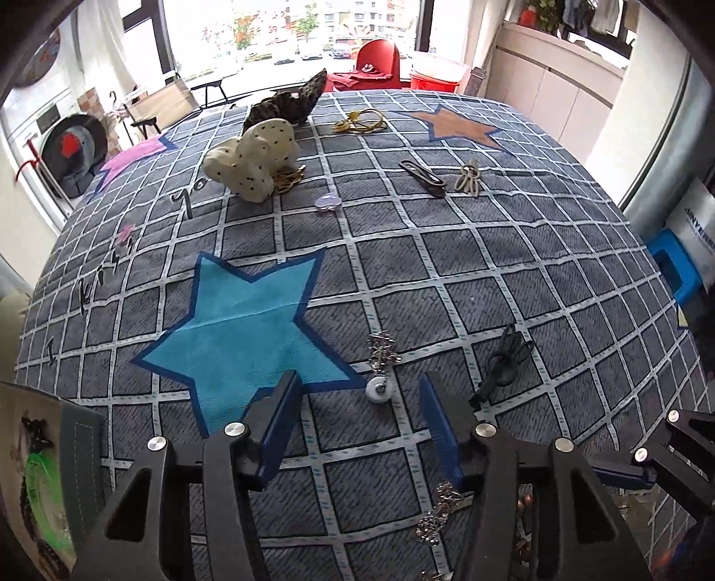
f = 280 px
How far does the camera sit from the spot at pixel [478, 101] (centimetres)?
35.1 centimetres.
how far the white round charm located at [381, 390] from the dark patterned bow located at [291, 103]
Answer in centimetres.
27.8 centimetres.
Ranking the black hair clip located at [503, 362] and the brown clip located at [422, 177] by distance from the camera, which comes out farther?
The brown clip.
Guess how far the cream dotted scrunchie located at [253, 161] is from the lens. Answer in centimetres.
16.5 centimetres.
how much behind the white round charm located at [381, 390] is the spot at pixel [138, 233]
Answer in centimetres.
5.6 centimetres.
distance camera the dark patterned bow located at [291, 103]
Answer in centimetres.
22.2 centimetres.
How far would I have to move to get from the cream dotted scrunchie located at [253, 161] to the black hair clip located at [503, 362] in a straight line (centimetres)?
20.3 centimetres.
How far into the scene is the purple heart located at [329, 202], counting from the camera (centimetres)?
18.7 centimetres.
